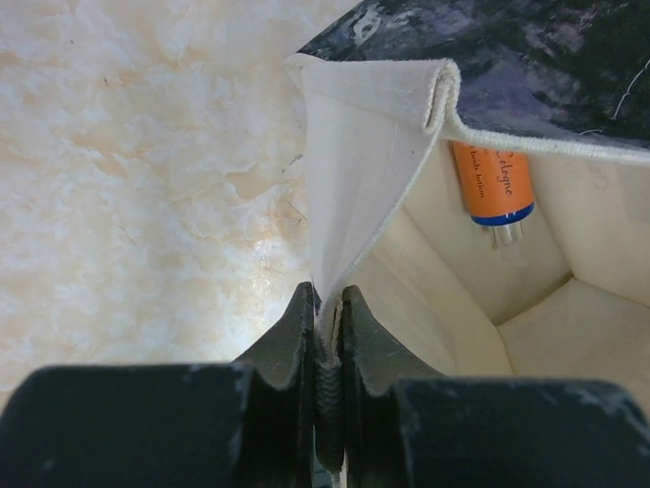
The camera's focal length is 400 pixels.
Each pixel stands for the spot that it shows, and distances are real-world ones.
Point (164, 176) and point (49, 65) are 11.4 centimeters apart.
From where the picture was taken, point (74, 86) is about 30.7 centimeters away.
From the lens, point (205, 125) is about 33.0 centimeters away.
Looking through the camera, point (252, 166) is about 34.5 centimeters away.
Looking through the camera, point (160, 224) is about 34.5 centimeters away.
